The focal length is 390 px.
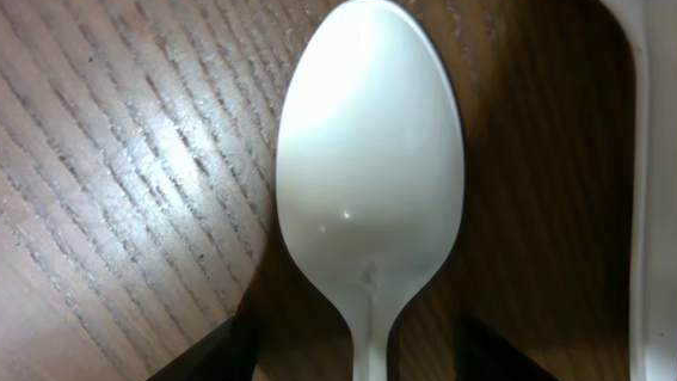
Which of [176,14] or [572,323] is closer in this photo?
[176,14]

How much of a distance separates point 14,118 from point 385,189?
0.245 ft

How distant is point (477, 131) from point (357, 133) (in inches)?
0.92

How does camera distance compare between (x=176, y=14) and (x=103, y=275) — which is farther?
(x=103, y=275)

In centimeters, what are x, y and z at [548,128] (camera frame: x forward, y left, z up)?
(7.4, -4.1, 1.2)

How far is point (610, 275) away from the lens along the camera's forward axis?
8.5cm

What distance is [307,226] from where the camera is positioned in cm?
8.1

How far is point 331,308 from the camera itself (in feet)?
0.301

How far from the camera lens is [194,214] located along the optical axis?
0.275 feet

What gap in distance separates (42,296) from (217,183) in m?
0.054

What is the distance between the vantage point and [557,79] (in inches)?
2.81

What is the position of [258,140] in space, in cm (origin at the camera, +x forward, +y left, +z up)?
(7.8, 1.6, 1.0)

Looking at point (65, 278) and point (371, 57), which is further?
point (65, 278)

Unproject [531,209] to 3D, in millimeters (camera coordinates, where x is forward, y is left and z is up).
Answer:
(81, -41, -4)

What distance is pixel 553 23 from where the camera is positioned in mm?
68

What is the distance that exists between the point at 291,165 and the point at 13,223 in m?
0.064

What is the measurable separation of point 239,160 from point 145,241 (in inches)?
1.17

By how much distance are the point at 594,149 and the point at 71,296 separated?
121 millimetres

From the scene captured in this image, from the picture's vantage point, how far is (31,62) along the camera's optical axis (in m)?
0.074

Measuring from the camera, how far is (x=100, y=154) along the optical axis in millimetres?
80

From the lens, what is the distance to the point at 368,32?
0.069 meters
